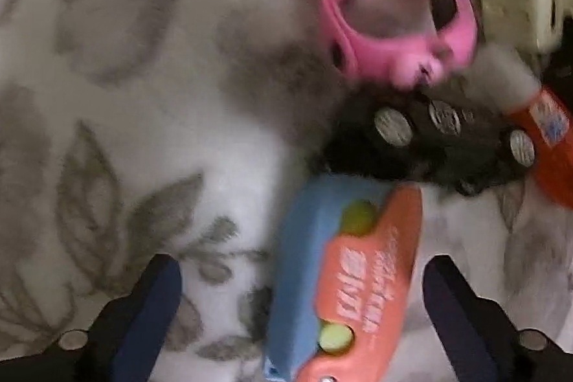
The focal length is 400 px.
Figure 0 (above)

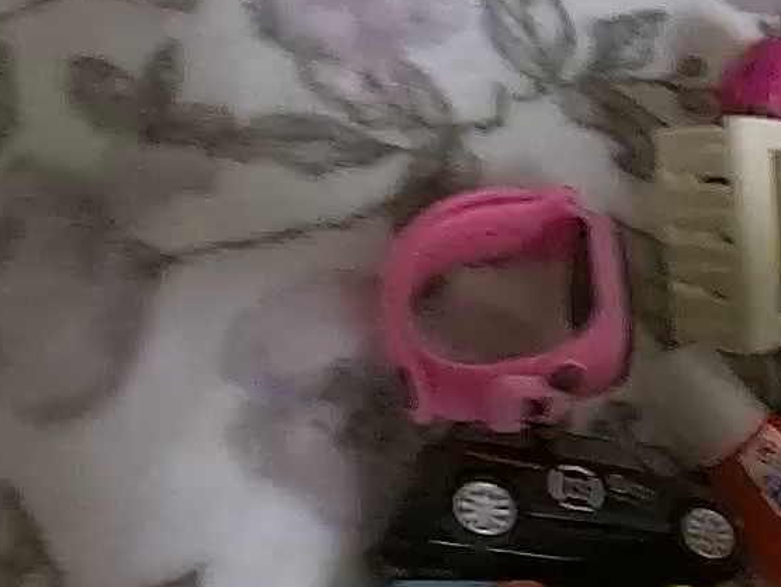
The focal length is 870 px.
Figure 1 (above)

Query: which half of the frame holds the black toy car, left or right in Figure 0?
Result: right
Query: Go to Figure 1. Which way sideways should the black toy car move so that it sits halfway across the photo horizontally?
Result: left
